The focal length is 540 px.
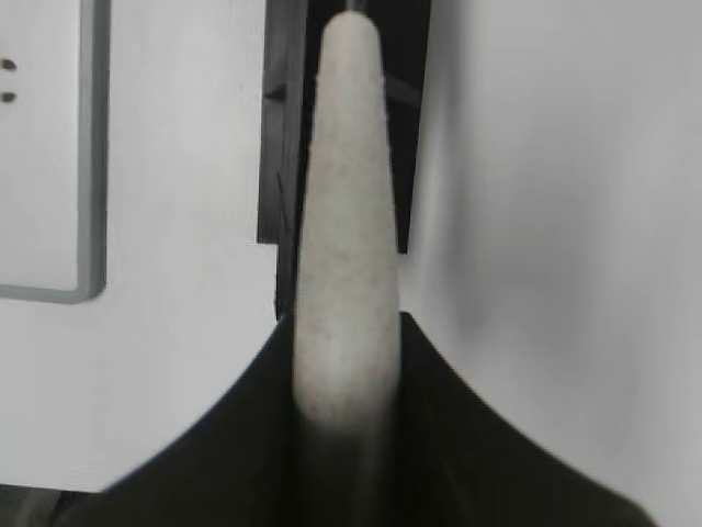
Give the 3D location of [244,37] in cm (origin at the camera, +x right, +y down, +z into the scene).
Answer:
(-5.3, -10.0, 26.4)

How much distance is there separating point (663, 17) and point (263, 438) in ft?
0.916

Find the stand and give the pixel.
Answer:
(283,131)

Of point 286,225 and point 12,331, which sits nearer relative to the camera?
point 286,225

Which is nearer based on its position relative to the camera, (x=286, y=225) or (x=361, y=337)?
(x=361, y=337)

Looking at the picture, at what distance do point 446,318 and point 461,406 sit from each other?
0.215 meters

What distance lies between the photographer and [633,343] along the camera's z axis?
0.293 meters

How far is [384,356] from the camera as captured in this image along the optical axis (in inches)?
3.40

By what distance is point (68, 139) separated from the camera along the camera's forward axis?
0.886ft

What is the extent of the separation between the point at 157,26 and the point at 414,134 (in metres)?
0.136

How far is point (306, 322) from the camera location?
88mm

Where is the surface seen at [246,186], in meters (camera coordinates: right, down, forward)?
(-0.055, -0.030, 0.279)

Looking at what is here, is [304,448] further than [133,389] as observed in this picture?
No

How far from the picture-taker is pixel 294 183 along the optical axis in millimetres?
151

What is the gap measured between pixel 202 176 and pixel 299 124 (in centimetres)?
14.6

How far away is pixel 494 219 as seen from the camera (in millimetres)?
280

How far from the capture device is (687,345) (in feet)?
0.959

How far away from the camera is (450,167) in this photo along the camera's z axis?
0.275 meters
